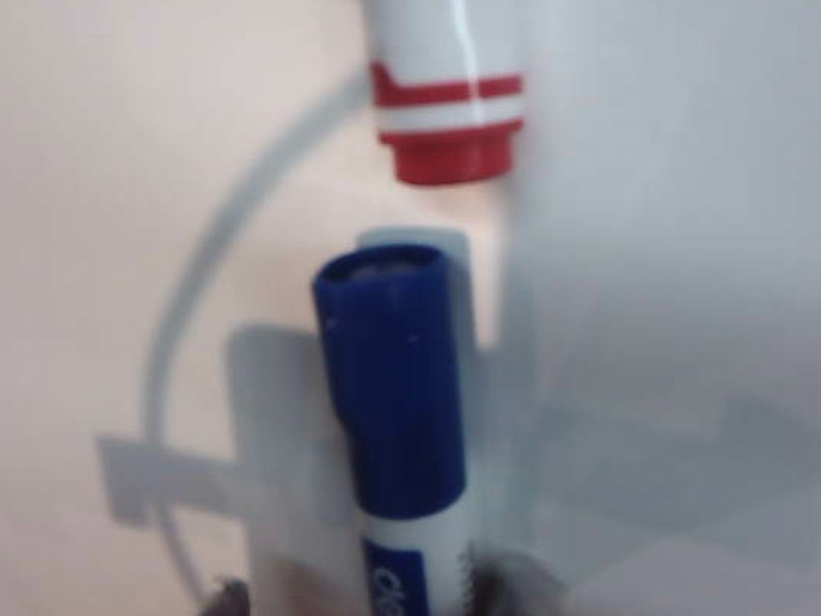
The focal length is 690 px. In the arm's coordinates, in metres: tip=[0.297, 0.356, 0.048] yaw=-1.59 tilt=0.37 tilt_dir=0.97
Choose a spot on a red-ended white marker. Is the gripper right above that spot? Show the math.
Red-ended white marker: at (445, 54)
Where the gripper would land: (373, 583)
Gap right in the picture ≈ 0.011 m
Gap up in the picture ≈ 0.068 m
Picture right, in the arm's axes = (cos(yaw), sin(yaw)) = (cos(-1.59), sin(-1.59)) = (-0.019, -1.000)
Picture up, in the arm's axes = (-sin(yaw), cos(yaw)) = (1.000, -0.019)
Move = gap right × picture right + gap up × picture up = 0.011 × (-0.019, -1.000) + 0.068 × (1.000, -0.019) = (0.068, -0.012) m
New position = tip + move = (0.297, 0.356) + (0.068, -0.012) = (0.365, 0.344) m
Distance to move = √(0.068² + (-0.012)²) = 0.069 m
Lined up (within 0.02 m)? 0.069 ≥ 0.02, so no
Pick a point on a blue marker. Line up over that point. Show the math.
Blue marker: at (379, 298)
Where the gripper would land: (373, 583)
Gap right in the picture ≈ 0.004 m
Gap up in the picture ≈ 0.044 m
Picture right, in the arm's axes = (cos(yaw), sin(yaw)) = (cos(-1.59), sin(-1.59)) = (-0.019, -1.000)
Picture up, in the arm's axes = (-sin(yaw), cos(yaw)) = (1.000, -0.019)
Move = gap right × picture right + gap up × picture up = 0.004 × (-0.019, -1.000) + 0.044 × (1.000, -0.019) = (0.044, -0.005) m
New position = tip + move = (0.297, 0.356) + (0.044, -0.005) = (0.341, 0.351) m
Distance to move = √(0.044² + (-0.005)²) = 0.044 m
Lined up to begin with (within 0.02 m)? 0.044 ≥ 0.02, so no
